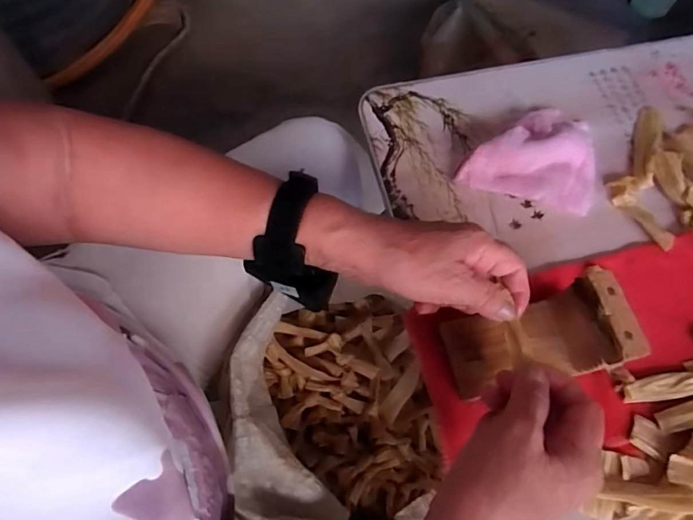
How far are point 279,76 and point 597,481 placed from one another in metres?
1.05

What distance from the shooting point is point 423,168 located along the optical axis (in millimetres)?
437

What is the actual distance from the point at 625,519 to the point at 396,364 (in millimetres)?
340

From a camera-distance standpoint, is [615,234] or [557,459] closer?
[557,459]

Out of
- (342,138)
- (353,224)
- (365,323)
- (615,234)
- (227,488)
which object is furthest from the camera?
(365,323)

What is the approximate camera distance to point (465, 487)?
236 mm

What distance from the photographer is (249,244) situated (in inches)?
12.13

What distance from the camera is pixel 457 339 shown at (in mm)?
352

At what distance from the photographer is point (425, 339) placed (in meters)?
0.37

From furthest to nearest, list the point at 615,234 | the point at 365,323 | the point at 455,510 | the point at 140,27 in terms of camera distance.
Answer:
the point at 140,27 → the point at 365,323 → the point at 615,234 → the point at 455,510

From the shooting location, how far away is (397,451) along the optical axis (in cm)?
60.3

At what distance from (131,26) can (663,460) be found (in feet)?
4.03

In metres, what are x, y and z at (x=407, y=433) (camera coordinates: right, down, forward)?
(0.085, 0.241, 0.636)

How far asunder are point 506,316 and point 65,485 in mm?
258

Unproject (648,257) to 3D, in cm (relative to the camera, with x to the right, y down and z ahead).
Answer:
(26.2, -0.2, 39.9)

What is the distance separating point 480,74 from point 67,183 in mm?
401

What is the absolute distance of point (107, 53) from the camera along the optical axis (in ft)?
3.38

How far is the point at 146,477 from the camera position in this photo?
0.20 m

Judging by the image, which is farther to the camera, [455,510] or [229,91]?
[229,91]

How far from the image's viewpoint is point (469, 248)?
297mm

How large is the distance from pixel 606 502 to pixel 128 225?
379 millimetres

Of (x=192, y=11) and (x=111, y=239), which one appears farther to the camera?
(x=192, y=11)

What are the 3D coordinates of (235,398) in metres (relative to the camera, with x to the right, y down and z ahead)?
(-0.102, 0.128, 0.423)
